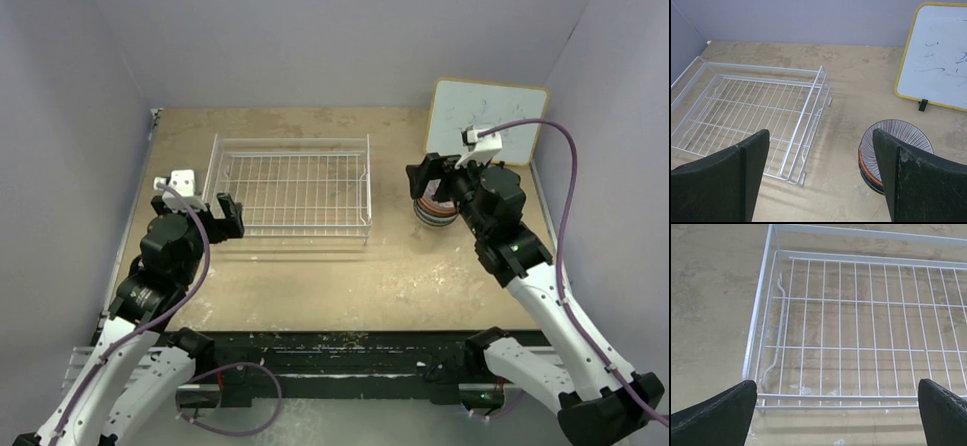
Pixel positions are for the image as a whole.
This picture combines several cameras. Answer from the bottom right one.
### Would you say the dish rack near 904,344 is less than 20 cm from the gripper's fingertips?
No.

